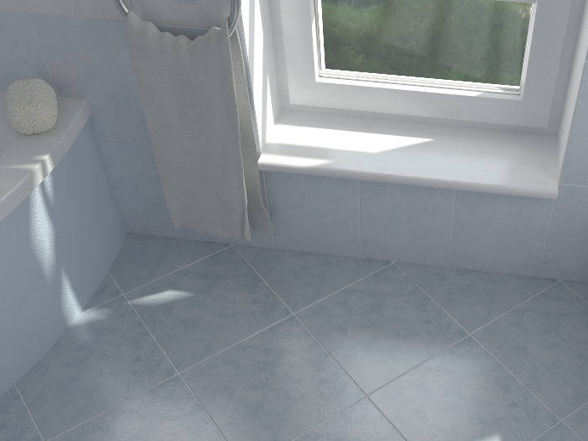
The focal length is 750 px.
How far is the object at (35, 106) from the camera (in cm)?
179.2
